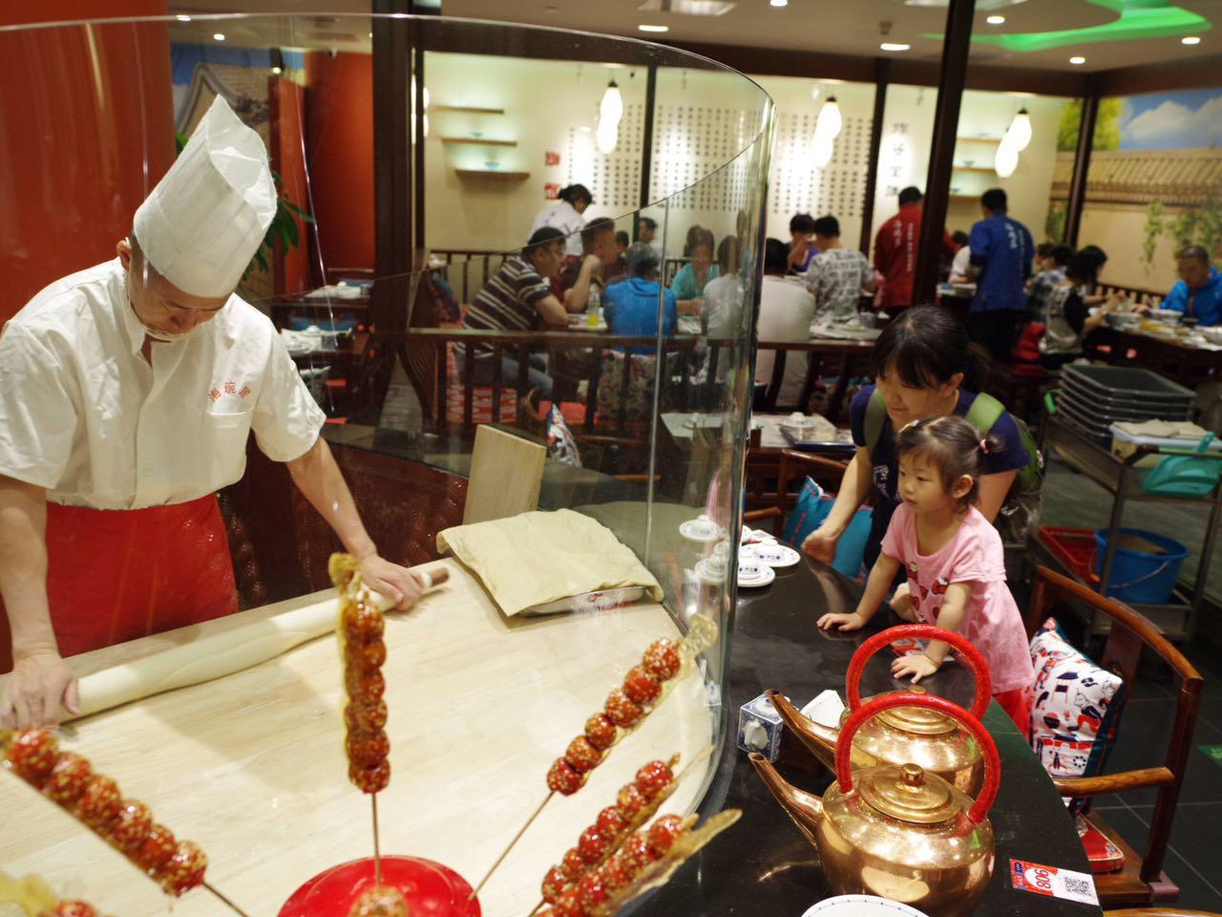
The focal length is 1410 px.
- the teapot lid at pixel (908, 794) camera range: 1.8 m
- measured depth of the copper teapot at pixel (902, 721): 2.0 m
